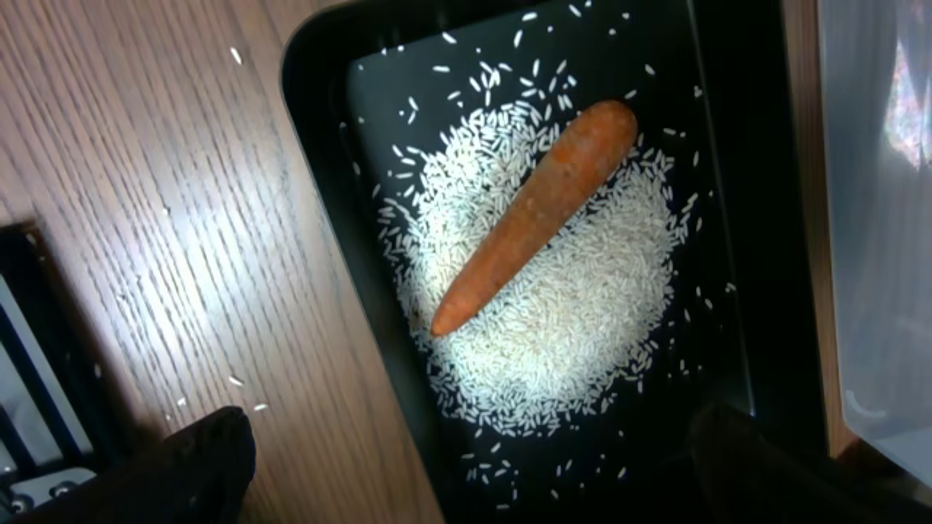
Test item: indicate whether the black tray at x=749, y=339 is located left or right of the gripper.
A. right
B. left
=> A.
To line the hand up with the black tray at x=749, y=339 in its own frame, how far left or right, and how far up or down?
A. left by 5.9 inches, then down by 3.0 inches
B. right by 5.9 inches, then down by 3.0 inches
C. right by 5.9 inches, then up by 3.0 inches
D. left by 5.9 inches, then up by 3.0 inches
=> B.
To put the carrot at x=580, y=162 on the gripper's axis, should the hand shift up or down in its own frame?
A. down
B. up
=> B.
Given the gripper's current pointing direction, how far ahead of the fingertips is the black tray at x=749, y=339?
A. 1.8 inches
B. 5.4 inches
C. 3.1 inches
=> B.
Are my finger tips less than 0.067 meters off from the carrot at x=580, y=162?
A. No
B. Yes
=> A.
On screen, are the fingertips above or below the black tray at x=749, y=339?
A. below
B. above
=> A.
